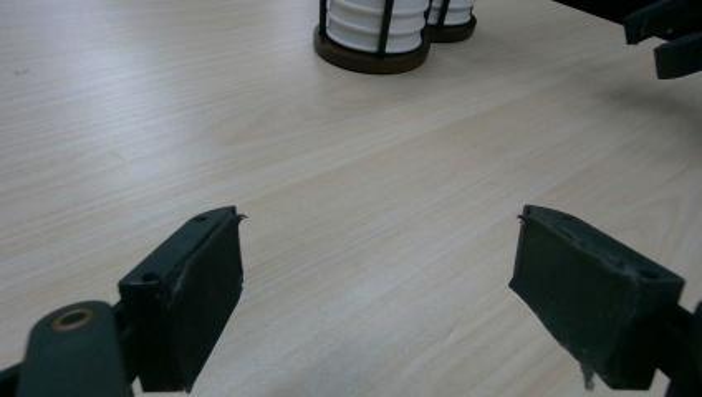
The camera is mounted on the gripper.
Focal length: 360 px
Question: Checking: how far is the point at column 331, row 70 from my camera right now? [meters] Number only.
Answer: 0.300

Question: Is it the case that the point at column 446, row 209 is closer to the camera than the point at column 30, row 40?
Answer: yep

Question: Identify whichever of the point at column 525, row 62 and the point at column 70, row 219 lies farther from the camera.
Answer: point at column 525, row 62

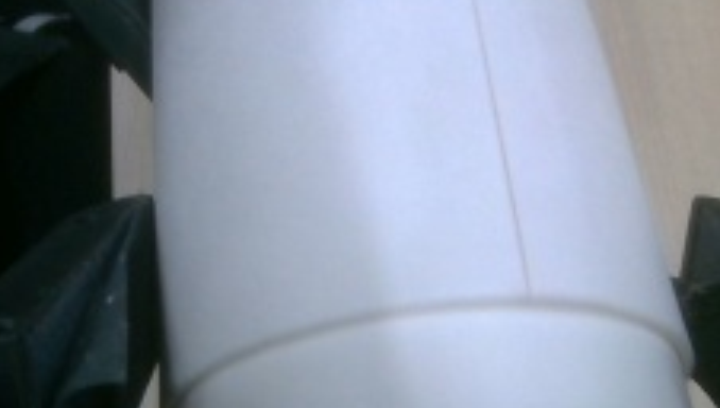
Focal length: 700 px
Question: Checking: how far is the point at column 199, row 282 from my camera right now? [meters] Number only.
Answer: 0.072

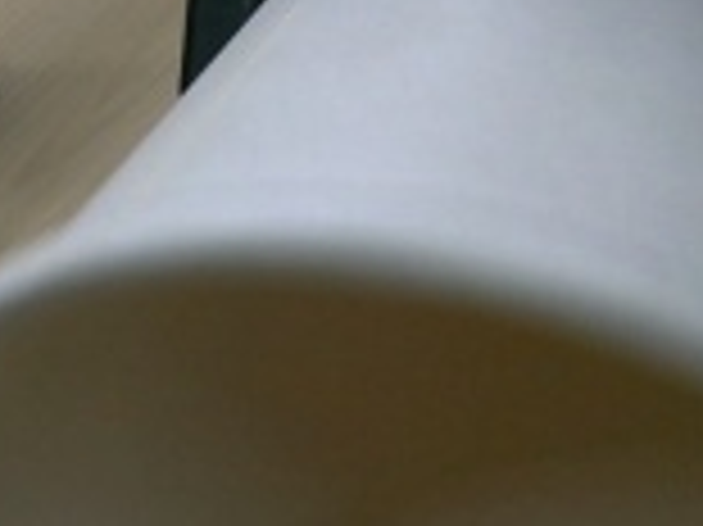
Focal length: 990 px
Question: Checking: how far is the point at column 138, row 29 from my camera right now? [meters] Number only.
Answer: 0.397

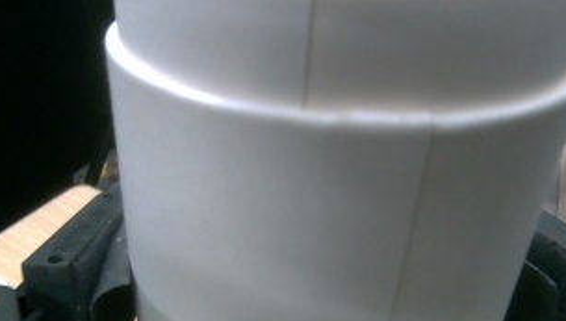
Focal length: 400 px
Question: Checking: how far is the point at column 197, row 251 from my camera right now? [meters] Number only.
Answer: 0.051

